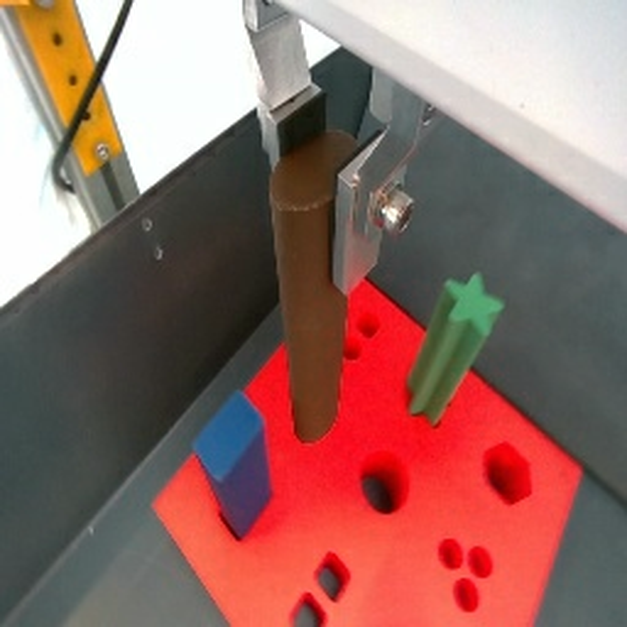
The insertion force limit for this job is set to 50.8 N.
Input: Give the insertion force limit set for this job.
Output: The insertion force limit is 50.8 N.
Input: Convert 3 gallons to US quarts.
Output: 12 quarts
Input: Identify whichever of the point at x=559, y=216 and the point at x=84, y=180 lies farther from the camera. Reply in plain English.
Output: Farther: the point at x=559, y=216
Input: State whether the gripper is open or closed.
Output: The gripper is closed around an object it is holding.
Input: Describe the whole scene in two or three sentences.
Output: A metal gripper holds a tall brown peg above a red board with holes of various shapes. A blue block and a green star-shaped peg stand on the board, and dark grey walls surround it. Part of a yellow strip with holes and a black cable show at the upper left.
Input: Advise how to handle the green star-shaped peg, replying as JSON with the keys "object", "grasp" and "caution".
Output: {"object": "green star-shaped peg", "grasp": "grip it firmly near the top with the jaws on opposite sides", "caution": "lift it straight along its length so it does not jam in its hole"}
